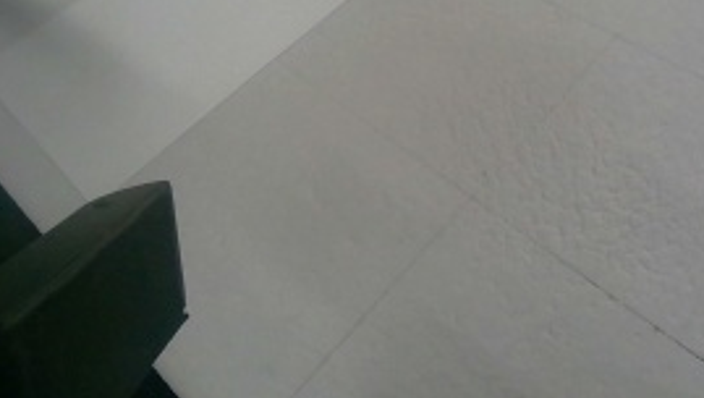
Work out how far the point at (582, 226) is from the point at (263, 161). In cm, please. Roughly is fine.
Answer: 12 centimeters
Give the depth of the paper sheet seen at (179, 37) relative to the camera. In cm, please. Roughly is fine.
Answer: 25 centimeters
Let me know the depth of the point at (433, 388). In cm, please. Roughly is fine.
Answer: 17 centimeters
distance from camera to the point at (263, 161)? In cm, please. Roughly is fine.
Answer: 21 centimeters
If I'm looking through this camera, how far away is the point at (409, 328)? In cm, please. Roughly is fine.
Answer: 18 centimeters
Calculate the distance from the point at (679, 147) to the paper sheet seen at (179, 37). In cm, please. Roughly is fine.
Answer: 21 centimeters
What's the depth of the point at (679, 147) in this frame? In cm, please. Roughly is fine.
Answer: 19 centimeters
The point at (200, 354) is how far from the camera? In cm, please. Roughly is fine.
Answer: 19 centimeters
